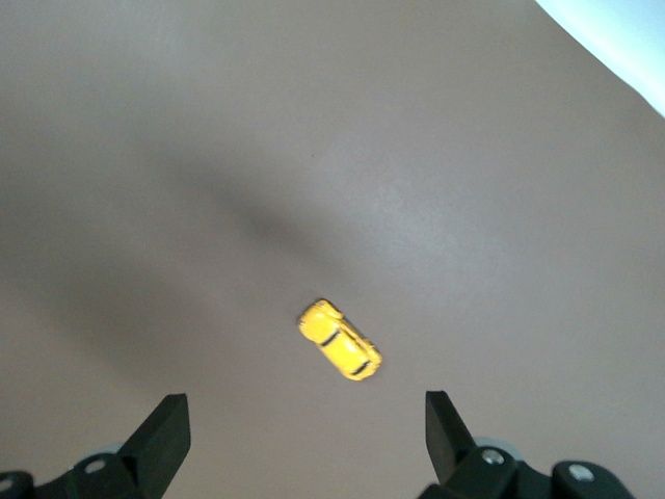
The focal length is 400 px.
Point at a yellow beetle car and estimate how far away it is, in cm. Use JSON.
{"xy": [347, 348], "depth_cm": 44.9}
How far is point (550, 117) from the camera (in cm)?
44.5
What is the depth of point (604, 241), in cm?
45.8
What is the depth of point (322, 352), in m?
0.487
